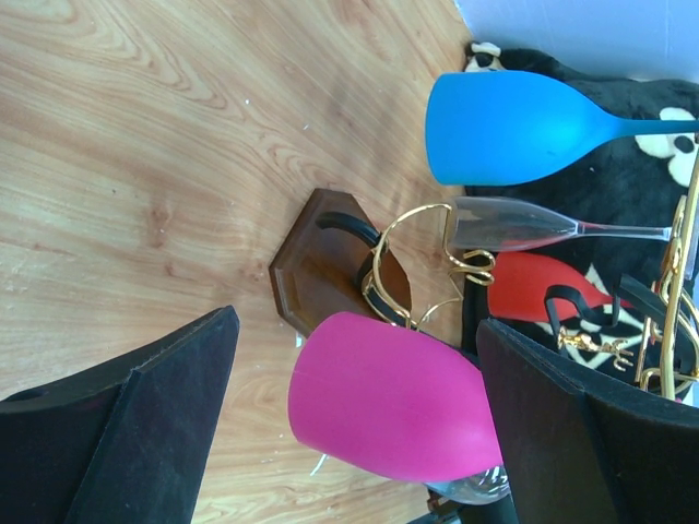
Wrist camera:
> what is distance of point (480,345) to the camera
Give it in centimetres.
14.3 cm
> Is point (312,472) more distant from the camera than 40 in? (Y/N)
N
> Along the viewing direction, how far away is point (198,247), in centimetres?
30.3 cm
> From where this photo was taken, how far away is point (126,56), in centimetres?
25.2 cm
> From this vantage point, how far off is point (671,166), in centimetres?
52.5 cm
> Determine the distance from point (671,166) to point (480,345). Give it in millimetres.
540 mm
